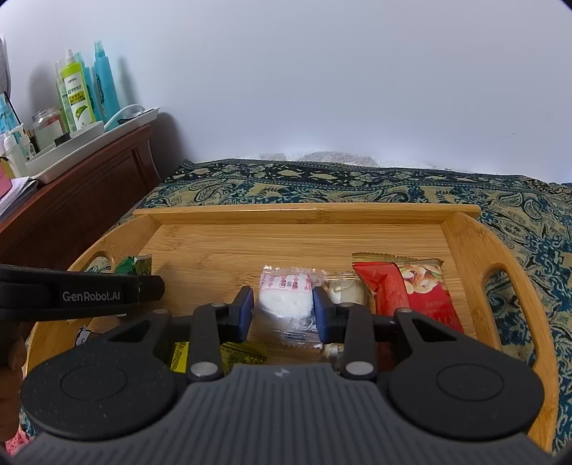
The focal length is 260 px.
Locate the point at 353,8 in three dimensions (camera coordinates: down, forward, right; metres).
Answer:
(-0.334, 0.292, 0.106)

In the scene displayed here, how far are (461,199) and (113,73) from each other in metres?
0.709

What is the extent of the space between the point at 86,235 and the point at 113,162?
0.128 metres

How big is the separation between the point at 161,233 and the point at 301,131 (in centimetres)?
29.5

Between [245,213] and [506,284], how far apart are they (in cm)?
24.5

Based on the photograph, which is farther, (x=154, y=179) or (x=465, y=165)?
(x=154, y=179)

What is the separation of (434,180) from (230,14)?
0.419 metres

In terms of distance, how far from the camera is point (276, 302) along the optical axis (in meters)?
0.137

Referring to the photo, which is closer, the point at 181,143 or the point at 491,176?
the point at 491,176

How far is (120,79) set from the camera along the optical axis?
0.453m

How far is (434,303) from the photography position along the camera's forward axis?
118 millimetres

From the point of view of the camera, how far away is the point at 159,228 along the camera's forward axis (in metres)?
0.280

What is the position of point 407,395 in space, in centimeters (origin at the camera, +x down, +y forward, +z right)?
(3.6, 4.4, 2.7)

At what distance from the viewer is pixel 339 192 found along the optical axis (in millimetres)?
307

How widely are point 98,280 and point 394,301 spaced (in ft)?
0.520

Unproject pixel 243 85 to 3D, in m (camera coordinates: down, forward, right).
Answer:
(-0.250, 0.417, -0.069)

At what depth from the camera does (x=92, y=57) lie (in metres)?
0.376

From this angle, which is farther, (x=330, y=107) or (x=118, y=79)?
(x=118, y=79)

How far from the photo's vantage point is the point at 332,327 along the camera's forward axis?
0.093 meters

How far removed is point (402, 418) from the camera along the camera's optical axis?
4.0 centimetres

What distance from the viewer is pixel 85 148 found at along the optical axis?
311 millimetres

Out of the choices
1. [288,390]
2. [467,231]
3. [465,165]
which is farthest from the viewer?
[465,165]

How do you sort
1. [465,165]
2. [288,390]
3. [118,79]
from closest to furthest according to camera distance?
1. [288,390]
2. [465,165]
3. [118,79]
